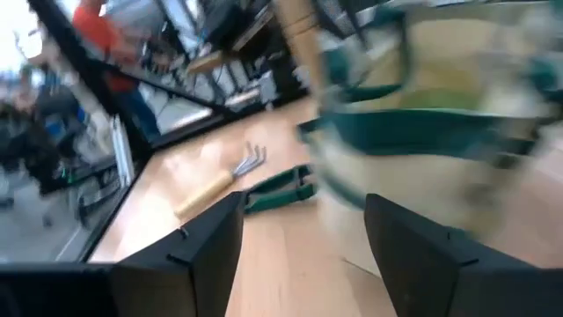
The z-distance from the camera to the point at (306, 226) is 29.3 cm.
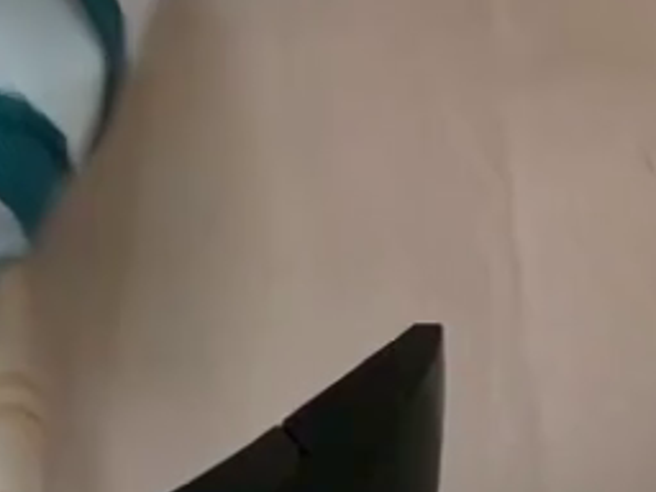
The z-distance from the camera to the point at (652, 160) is 19.3 cm.
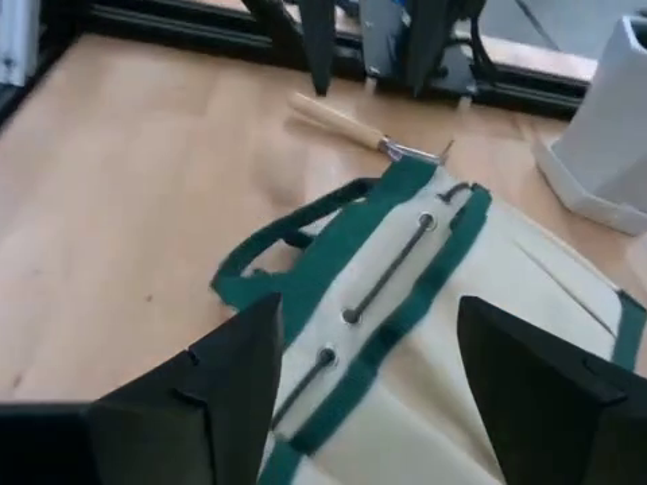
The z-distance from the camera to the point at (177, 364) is 7.1 cm.
